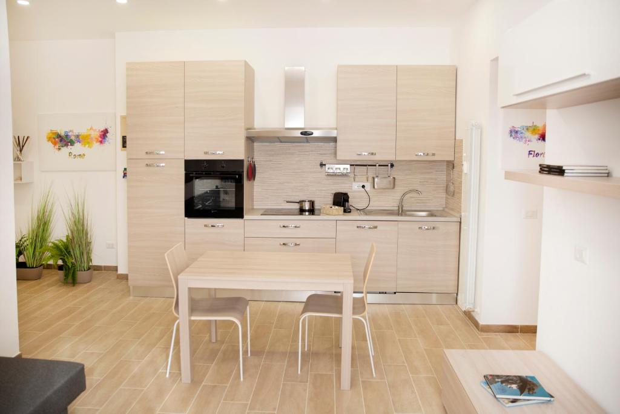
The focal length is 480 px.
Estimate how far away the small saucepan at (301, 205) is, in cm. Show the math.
Opposite edges: (285, 202), (314, 202)
True size ≈ 31.5 cm
Size in pixels = 314 - 285 = 29 px
Depth = focal length · true size / size in pixels = 480 · 31.5 / 29 = 521.4 cm
